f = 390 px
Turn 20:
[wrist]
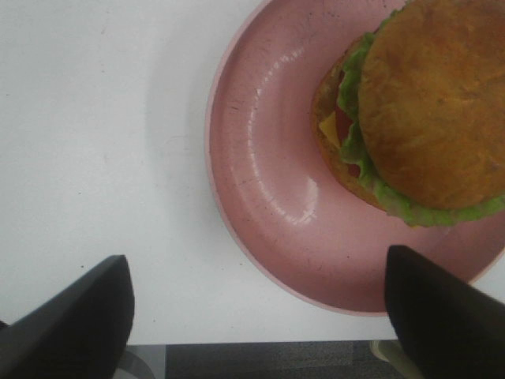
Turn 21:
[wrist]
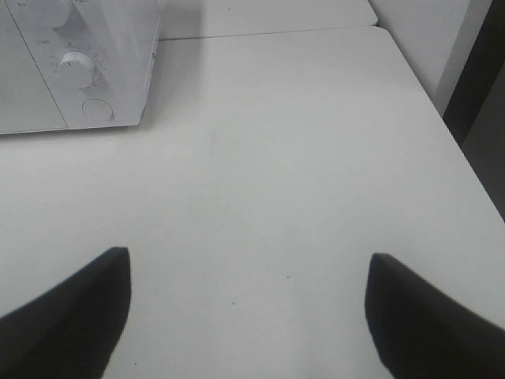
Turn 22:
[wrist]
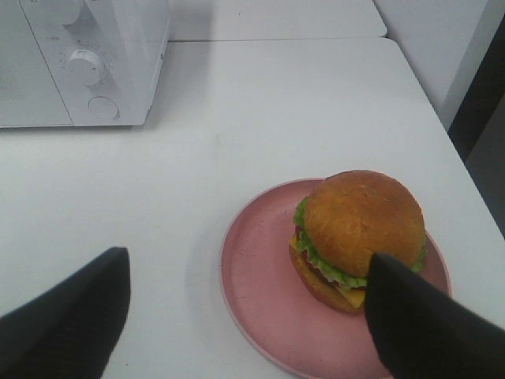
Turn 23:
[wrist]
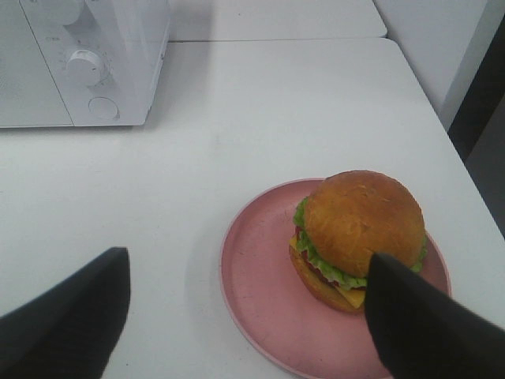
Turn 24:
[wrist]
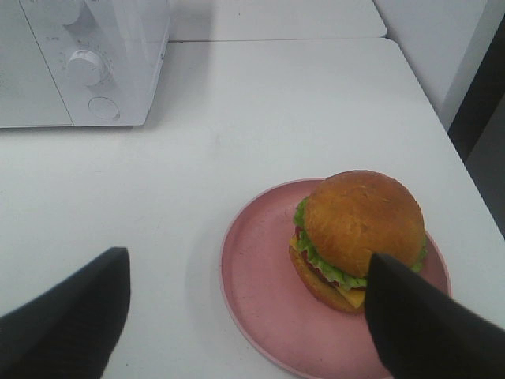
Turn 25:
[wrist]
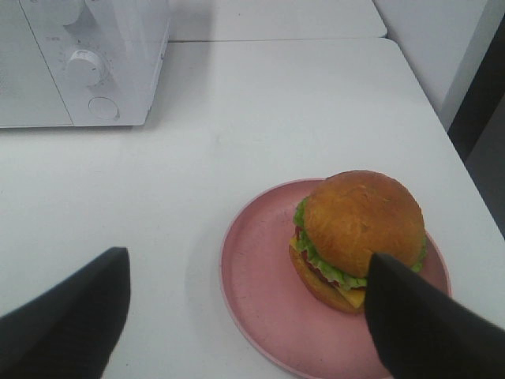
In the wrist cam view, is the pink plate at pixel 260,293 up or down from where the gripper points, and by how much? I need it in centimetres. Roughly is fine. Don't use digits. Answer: sixteen centimetres down
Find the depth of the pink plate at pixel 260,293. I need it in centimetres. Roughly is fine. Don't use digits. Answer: thirty-seven centimetres
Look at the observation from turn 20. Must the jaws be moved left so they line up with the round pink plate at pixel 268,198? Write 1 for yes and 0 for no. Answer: 0
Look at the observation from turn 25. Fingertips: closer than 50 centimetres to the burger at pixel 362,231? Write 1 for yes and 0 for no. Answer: 1
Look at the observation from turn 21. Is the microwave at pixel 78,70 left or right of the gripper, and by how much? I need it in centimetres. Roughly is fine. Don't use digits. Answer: eighteen centimetres to the left
